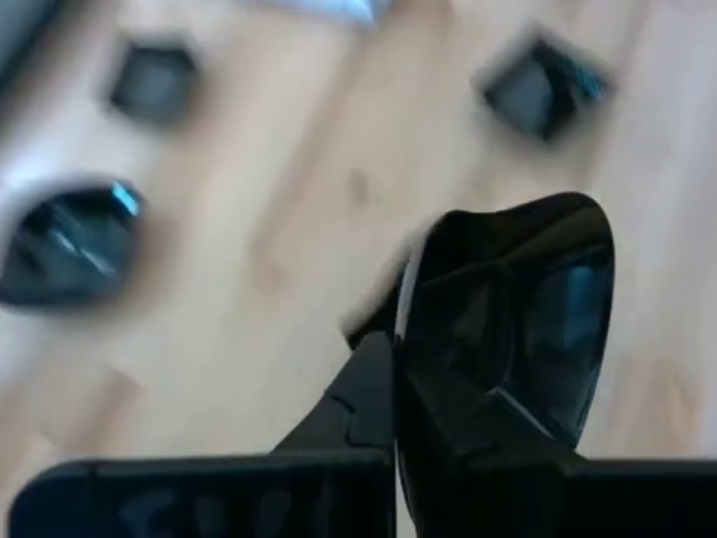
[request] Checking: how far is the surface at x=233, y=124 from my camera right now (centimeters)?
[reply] 33.0
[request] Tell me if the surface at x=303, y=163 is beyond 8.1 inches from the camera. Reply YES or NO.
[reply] YES
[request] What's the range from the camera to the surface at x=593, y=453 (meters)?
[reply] 0.241
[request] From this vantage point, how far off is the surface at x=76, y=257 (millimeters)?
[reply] 294
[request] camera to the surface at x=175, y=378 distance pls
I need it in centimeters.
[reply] 28.1
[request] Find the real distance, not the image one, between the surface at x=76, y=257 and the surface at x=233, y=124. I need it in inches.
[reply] 5.2
